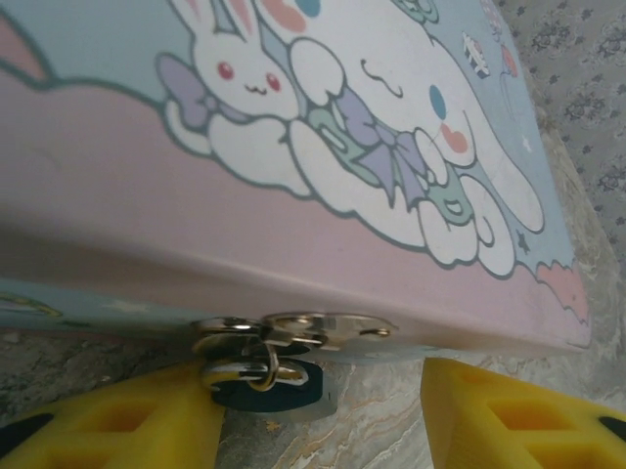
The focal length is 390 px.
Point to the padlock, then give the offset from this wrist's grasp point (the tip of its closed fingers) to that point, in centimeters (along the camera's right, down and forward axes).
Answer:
(279, 393), offset (-1.0, -0.1, -1.1)

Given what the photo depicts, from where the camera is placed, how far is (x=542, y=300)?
0.082 m

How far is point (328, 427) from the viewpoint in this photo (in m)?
0.125

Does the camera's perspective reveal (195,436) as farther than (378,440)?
No

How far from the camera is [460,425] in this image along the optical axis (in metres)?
0.069

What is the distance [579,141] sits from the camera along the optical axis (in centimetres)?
56.7

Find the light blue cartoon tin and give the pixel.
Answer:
(323, 147)

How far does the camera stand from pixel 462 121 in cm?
8.3

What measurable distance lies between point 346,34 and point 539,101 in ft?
1.846

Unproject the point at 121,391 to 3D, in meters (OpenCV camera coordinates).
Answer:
(-0.037, 0.030, 0.072)

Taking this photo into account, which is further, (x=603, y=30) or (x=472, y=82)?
(x=603, y=30)

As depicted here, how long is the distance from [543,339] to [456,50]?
7.0 cm

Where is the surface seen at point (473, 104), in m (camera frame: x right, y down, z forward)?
(0.037, -0.031, 0.091)

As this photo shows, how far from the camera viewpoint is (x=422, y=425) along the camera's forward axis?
155 mm

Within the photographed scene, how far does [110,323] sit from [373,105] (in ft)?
0.209

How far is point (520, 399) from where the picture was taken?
69 millimetres

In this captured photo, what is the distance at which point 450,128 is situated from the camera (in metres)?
0.078

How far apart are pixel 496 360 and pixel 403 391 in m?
0.087

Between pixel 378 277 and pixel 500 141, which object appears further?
pixel 500 141

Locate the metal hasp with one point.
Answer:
(313, 330)
